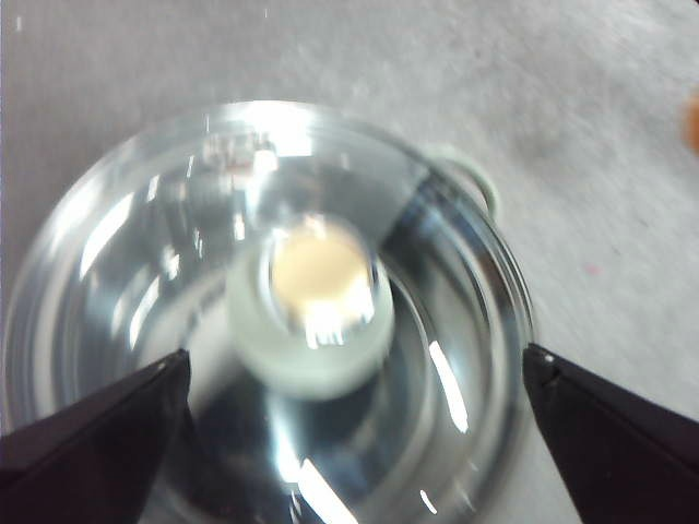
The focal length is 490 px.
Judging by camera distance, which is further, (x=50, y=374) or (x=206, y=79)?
(x=206, y=79)

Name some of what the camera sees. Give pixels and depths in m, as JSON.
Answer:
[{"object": "knob", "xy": [311, 300], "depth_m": 0.183}]

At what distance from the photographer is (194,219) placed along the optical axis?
0.866 feet

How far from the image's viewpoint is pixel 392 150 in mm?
277

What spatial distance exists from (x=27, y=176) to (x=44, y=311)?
22.1 cm

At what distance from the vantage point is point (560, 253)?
1.513ft

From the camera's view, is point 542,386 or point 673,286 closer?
point 542,386

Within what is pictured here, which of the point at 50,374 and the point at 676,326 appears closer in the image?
the point at 50,374

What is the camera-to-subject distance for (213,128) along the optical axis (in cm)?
25.8

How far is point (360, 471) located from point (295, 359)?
0.529 feet

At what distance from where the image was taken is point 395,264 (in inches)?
13.36

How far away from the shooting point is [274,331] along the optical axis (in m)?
0.185

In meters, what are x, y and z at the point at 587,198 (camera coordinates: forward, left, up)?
(0.496, -0.228, 0.064)

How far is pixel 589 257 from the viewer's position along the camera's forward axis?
467 mm

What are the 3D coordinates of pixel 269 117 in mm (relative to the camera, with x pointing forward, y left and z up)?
(261, 46, 76)

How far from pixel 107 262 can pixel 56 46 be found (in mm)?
295

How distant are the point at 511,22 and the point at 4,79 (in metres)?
0.516

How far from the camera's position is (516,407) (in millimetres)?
251
